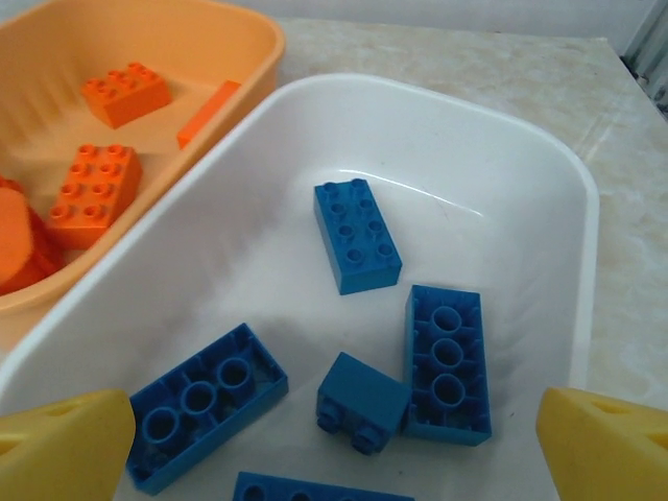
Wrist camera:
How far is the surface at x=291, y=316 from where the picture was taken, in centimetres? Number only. 20.6
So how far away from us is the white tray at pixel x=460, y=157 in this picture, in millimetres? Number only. 233
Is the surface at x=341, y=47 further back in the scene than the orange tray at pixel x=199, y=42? Yes.
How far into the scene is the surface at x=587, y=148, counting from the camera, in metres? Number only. 0.305
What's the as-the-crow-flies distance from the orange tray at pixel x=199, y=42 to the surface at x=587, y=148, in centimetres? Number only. 29.5
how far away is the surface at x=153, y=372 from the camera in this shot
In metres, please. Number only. 0.181
